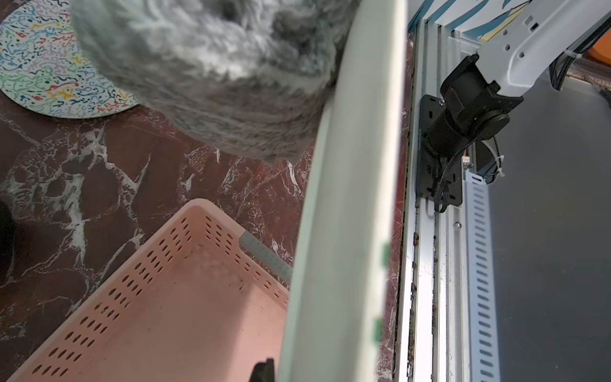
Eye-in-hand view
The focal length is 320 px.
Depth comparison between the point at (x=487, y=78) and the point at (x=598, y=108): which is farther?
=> The point at (x=598, y=108).
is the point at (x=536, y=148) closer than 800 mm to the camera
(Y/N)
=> Y.
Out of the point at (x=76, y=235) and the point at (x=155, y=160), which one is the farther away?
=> The point at (x=155, y=160).
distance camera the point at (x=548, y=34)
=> Approx. 355 mm.
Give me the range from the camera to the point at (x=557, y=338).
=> Approx. 457 mm.
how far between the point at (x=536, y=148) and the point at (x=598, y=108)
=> Approx. 225 mm.
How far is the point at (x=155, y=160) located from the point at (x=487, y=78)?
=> Approx. 437 mm.
